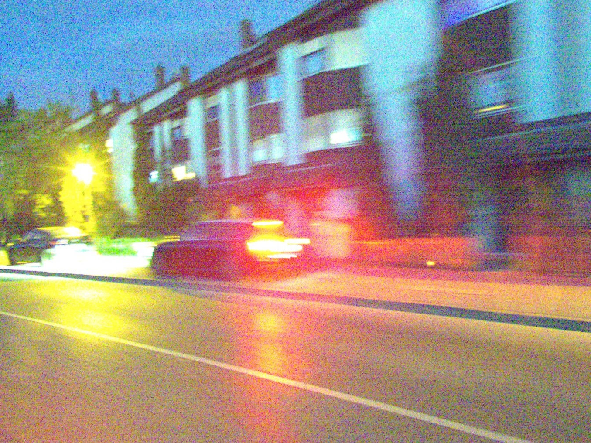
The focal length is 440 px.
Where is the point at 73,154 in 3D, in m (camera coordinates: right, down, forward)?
(-14.61, -4.32, 28.83)

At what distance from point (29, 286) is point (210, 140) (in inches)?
475

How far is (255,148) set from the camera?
2184cm

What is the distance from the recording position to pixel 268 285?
31.7ft

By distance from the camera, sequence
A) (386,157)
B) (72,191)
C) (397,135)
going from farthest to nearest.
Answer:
(72,191), (397,135), (386,157)

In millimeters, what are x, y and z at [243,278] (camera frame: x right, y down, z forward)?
(-1191, 1271, 9991)

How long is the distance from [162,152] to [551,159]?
24.1 m

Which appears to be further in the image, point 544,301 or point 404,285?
point 404,285

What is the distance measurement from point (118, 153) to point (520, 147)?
2812 centimetres

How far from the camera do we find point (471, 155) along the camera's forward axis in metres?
9.11

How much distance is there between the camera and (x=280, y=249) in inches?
396

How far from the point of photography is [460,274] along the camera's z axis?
9.55 metres

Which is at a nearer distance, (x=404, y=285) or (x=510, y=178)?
(x=404, y=285)

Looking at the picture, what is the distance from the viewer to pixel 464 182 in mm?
9054

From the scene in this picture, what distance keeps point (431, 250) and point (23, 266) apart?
16468 millimetres

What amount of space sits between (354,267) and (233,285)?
3429mm

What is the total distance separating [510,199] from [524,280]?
3.80 metres

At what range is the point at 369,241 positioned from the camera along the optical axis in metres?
11.0

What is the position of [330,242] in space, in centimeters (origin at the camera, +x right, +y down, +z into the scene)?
(98, 56, 1210)

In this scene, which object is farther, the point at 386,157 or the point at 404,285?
the point at 386,157

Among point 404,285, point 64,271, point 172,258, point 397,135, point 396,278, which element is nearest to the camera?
point 404,285

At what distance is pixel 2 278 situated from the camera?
48.8ft

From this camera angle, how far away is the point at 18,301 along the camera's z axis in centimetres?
960
